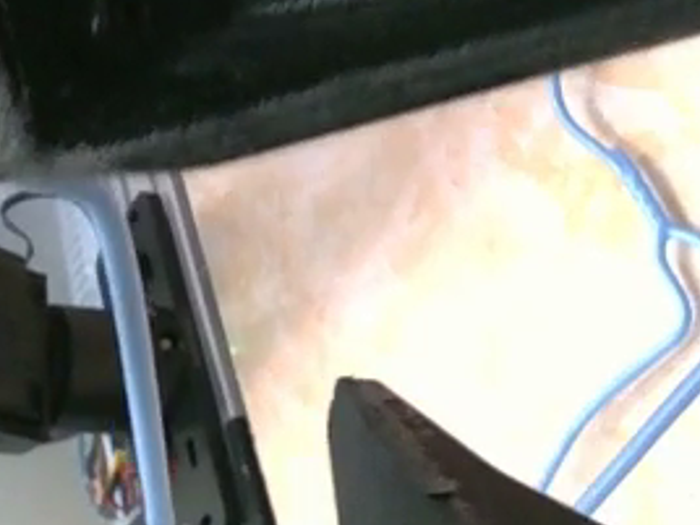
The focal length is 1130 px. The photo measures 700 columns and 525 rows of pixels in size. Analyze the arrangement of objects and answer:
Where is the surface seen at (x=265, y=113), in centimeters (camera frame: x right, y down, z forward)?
(-0.6, -0.9, 7.2)

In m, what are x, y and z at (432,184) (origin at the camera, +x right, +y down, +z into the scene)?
(0.028, -0.029, 0.429)

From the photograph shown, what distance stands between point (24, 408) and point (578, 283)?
250 millimetres

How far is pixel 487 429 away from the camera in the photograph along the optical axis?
0.393m

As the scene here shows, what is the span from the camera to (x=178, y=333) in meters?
0.557

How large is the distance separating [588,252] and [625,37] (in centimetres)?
30.3

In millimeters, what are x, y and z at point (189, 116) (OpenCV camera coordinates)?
(-11, -10, 73)

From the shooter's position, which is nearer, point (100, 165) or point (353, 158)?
point (100, 165)

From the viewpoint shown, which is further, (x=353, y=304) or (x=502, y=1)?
(x=353, y=304)

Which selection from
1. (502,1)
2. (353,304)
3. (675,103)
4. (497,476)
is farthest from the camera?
(353,304)

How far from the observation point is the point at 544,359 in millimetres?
377

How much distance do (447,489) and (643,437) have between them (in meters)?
0.250

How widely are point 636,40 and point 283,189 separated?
1.461ft

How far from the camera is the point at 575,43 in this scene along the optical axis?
2.71 inches

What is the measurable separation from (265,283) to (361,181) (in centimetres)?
7.9

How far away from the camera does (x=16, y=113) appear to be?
0.073 m

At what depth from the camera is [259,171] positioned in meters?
0.531

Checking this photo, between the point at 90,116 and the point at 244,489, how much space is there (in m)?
0.448

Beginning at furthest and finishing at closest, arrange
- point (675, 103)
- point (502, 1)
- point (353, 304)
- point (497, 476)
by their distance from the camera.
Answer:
point (353, 304)
point (675, 103)
point (497, 476)
point (502, 1)

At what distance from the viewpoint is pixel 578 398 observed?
0.363 m

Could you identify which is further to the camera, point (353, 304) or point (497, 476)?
point (353, 304)

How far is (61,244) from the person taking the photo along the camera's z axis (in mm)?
683

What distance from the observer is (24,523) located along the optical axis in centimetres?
70.3
